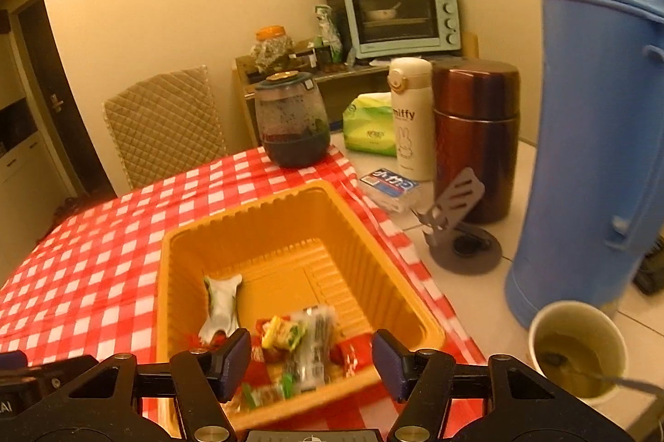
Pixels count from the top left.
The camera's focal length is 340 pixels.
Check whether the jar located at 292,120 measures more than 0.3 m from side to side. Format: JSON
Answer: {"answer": false}
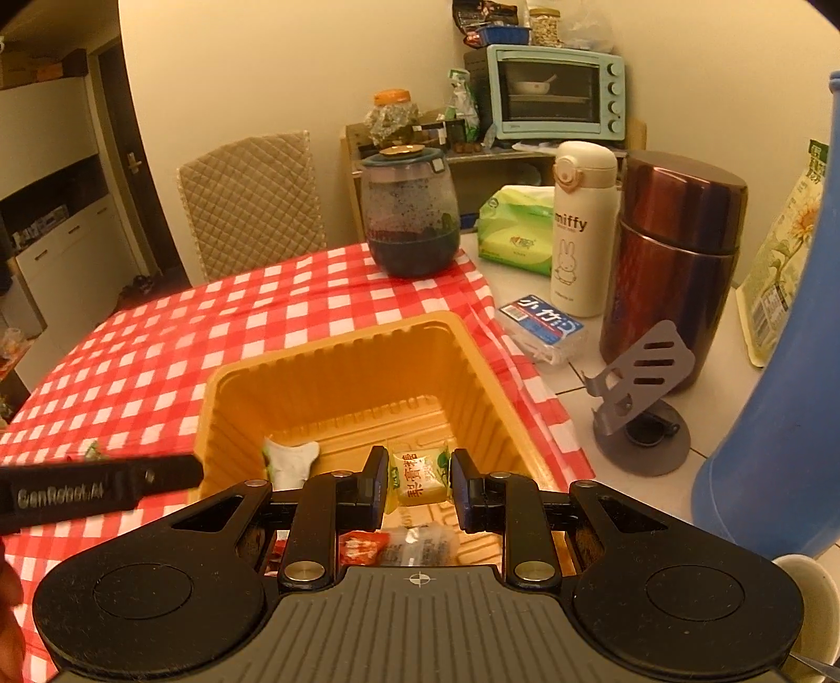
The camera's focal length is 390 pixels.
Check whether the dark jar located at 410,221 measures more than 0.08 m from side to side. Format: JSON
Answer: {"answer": true}
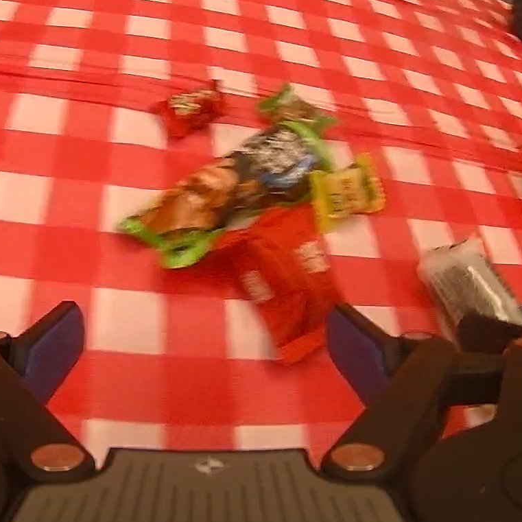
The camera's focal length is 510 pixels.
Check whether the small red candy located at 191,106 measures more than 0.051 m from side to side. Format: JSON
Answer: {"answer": false}
